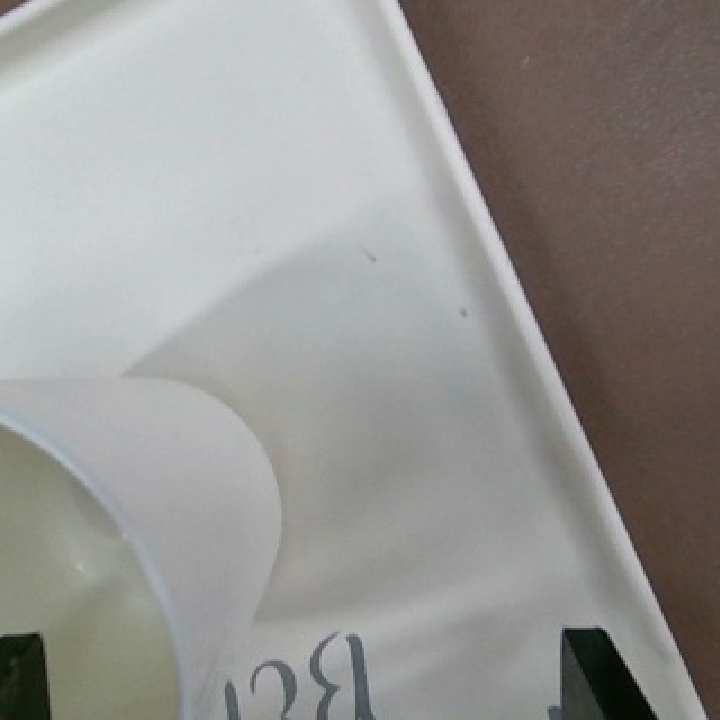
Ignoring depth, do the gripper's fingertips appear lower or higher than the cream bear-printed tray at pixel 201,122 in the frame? Lower
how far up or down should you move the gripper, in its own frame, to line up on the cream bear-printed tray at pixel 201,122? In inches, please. up: 3.9
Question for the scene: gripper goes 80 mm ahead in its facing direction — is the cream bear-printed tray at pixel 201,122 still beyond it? Nope
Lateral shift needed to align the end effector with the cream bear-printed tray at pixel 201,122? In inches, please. left: 0.9
